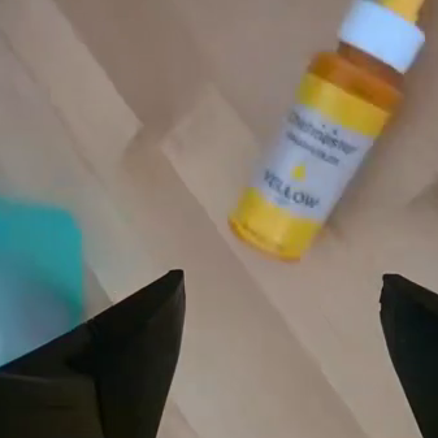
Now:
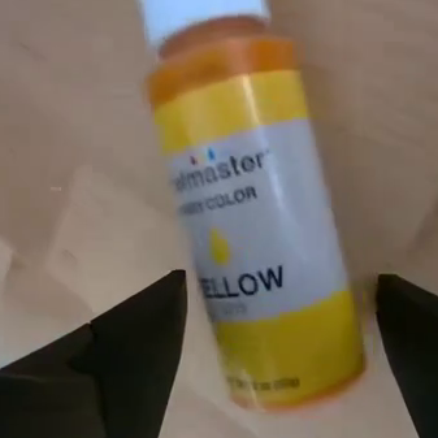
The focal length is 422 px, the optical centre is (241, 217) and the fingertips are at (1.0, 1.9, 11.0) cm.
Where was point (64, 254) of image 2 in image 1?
[176, 142]
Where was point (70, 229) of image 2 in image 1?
[189, 126]
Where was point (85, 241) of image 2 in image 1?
[196, 137]
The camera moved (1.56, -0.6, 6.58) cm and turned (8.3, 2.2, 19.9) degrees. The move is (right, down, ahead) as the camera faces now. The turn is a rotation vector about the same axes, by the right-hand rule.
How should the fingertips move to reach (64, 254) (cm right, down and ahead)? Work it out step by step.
Same point in image 1: (176, 142)
Lens distortion: small
Corrected for the turn = (176, 142) rotated by (-8.3, -2.2, -19.9) degrees = (149, 232)
Shift in x = 149 - 64 = 85 px
Pixels from centre = 149 - 241 = -92 px
Depth = (focal length * move right - pixels from centre * move ahead) / shift = (422 * 1.56 - (-92) * 6.58) / 85 = (658.32 - (-605.36)) / 85 = 1263.68 / 85 = 14.9 cm
Right of the camera = (x - centre x) * depth / focal length = (64 - 241) * 14.9 / 422 = -6.2 cm
Down from the camera = (y - centre y) * depth / focal length = (254 - 217) * 14.9 / 422 = 1.3 cm
Offset = (right, down, depth) - fingertips = (-6.2, 1.3, 14.9) - (1.0, 1.9, 11.0) = (-7.2, -0.6, 3.9) cm
Between the fingers? no
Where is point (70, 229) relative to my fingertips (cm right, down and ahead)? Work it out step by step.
Same point in image 1: (189, 126)
Lens distortion: small
Corrected for the turn = (189, 126) rotated by (-8.3, -2.2, -19.9) degrees = (157, 212)
Shift in x = 157 - 70 = 87 px
Pixels from centre = 157 - 241 = -84 px
Depth = (focal length * move right - pixels from centre * move ahead) / shift = (422 * 1.56 - (-84) * 6.58) / 87 = (658.32 - (-552.72)) / 87 = 1211.04 / 87 = 13.9 cm
Right of the camera = (x - centre x) * depth / focal length = (70 - 241) * 13.9 / 422 = -5.6 cm
Down from the camera = (y - centre y) * depth / focal length = (229 - 217) * 13.9 / 422 = 0.4 cm
Offset = (right, down, depth) - fingertips = (-5.6, 0.4, 13.9) - (1.0, 1.9, 11.0) = (-6.6, -1.5, 2.9) cm
Between the fingers? no
